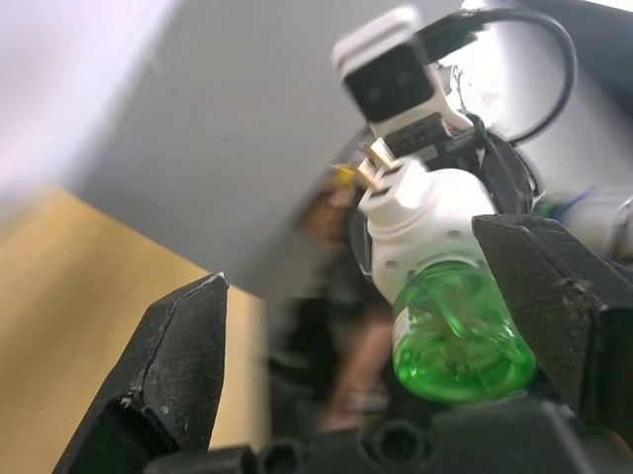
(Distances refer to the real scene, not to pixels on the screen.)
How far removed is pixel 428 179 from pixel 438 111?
0.238ft

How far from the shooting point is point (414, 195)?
0.145 m

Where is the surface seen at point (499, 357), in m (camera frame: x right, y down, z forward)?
(0.055, 0.035, 0.117)

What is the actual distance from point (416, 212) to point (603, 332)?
81 mm

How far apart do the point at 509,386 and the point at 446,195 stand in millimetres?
68

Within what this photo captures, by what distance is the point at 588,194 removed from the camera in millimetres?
339

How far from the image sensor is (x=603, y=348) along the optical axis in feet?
0.215

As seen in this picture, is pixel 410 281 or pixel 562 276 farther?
pixel 410 281

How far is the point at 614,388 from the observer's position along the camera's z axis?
0.068 m

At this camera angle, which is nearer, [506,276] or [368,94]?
[506,276]

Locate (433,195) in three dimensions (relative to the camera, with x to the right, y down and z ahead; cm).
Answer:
(4.3, -1.7, 14.5)

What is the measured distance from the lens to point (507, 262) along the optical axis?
9.1 centimetres

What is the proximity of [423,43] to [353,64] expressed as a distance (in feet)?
0.124

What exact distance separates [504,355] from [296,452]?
0.262ft

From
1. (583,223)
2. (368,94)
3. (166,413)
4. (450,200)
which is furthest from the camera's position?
(583,223)

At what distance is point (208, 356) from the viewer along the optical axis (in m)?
0.087

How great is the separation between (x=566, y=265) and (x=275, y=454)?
61 millimetres

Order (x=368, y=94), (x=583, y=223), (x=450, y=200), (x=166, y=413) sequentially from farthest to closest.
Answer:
(x=583, y=223)
(x=368, y=94)
(x=450, y=200)
(x=166, y=413)

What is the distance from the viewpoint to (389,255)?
0.147 meters

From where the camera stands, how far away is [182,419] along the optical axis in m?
0.071

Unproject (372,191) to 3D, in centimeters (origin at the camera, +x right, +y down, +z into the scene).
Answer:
(2.3, -2.0, 16.0)

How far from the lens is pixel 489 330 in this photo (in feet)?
0.389

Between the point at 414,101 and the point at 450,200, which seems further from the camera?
the point at 414,101
